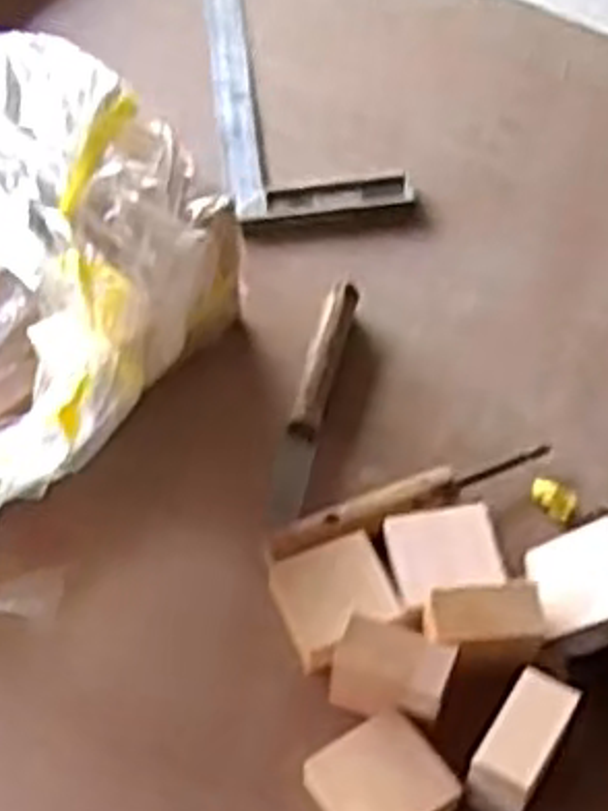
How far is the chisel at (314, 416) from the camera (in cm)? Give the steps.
Edge pixels: (345, 281), (277, 527)
Physical size ~ 16.3 cm
Size in pixels = sqrt((345 - 277)**2 + (527 - 281)**2) = 255 px
Focal length ~ 1260 px
Depth = focal length * physical size / size in pixels = 1260 * 16.3 / 255 = 80.5 cm
